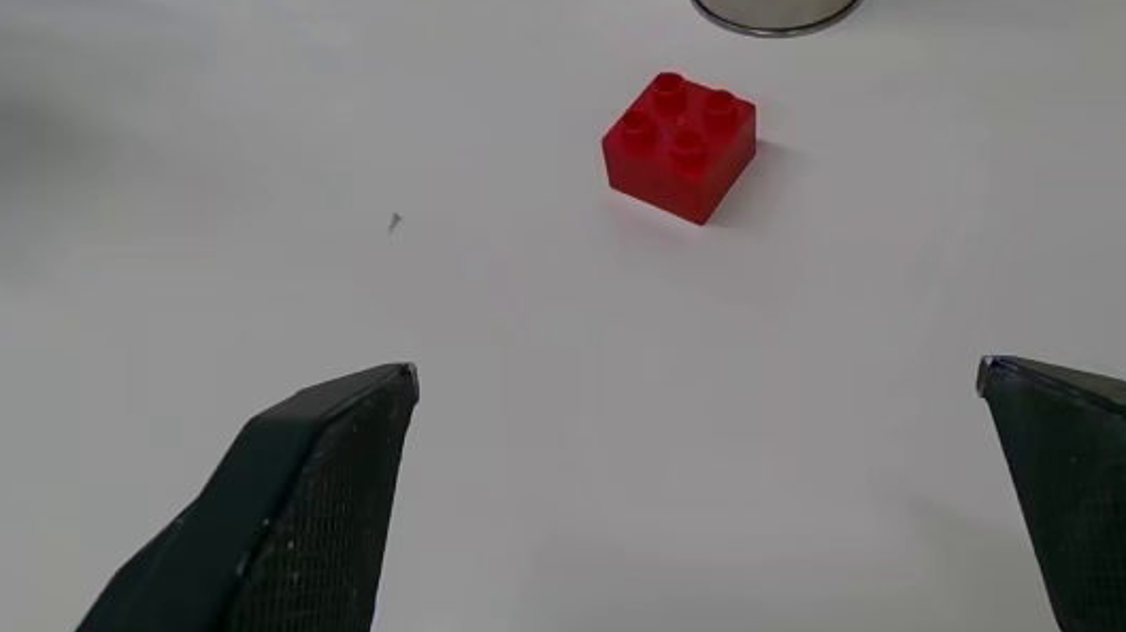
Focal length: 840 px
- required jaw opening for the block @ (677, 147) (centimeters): 3.7
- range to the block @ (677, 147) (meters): 0.218
